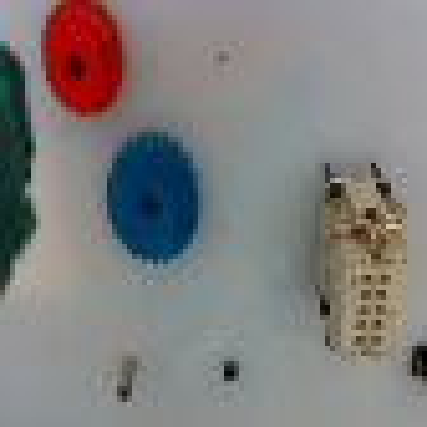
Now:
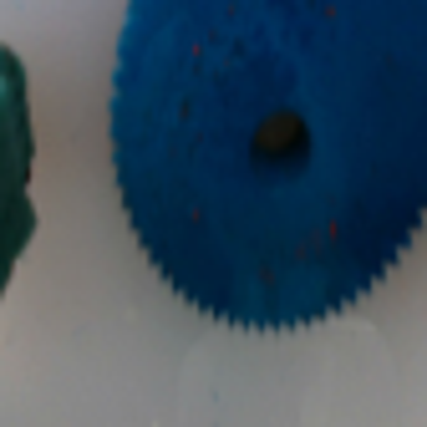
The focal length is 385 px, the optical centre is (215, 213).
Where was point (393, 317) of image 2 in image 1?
out of view
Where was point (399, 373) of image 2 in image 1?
out of view
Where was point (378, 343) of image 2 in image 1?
out of view
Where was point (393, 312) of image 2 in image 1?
out of view
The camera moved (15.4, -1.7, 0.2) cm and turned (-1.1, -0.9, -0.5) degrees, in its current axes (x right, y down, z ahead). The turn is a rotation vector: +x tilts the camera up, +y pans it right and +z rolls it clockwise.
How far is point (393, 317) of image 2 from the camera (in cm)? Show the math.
Same point in image 1: out of view, so can't triangulate
Depth ≈ 28.8 cm
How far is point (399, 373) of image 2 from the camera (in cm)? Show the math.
Same point in image 1: out of view, so can't triangulate
Depth ≈ 30.6 cm
